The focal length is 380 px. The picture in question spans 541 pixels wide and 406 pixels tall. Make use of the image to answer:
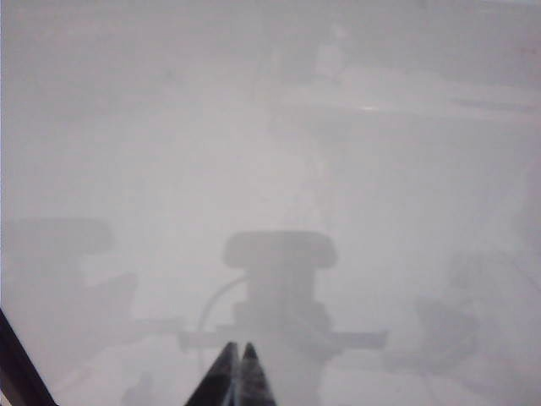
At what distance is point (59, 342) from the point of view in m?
0.298

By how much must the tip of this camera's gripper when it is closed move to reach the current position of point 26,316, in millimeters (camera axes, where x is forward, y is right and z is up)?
(195, -180, -47)

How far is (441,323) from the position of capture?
0.285m

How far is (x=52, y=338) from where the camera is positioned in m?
0.297

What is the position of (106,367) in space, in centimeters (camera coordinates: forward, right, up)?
(30.4, -13.5, -12.9)

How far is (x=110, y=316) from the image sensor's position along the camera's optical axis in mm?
287

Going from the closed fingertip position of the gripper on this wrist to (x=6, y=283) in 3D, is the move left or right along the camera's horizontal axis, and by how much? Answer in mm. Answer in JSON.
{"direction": "left", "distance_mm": 189}

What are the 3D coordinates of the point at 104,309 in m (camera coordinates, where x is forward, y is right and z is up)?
(0.285, -0.128, -0.078)

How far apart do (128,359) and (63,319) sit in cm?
5.8

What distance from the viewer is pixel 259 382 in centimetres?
8.1

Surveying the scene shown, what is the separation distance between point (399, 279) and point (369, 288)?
0.072 feet

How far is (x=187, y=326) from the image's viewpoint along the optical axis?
29.0 cm

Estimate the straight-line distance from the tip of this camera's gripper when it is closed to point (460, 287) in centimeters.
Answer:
23.1

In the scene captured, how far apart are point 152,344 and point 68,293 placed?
0.236 feet

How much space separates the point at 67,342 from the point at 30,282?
2.23 inches

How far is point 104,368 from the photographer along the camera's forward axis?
304 mm

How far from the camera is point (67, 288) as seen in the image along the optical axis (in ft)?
0.915

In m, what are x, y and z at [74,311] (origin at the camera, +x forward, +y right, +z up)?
(0.287, -0.151, -0.080)

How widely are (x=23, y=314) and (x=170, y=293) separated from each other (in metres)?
0.116

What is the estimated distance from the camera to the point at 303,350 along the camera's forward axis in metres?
0.297

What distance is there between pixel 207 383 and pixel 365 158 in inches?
7.14
